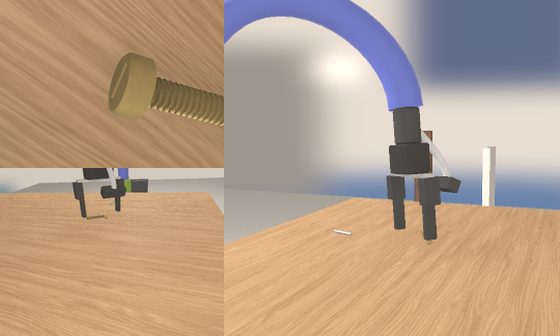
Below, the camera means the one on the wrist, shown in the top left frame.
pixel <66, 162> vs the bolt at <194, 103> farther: Pixel <66, 162>.
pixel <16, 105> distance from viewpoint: 9.2 centimetres.
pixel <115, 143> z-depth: 10.5 centimetres.
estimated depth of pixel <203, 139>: 10.8 centimetres.
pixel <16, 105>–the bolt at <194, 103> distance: 5.7 centimetres.
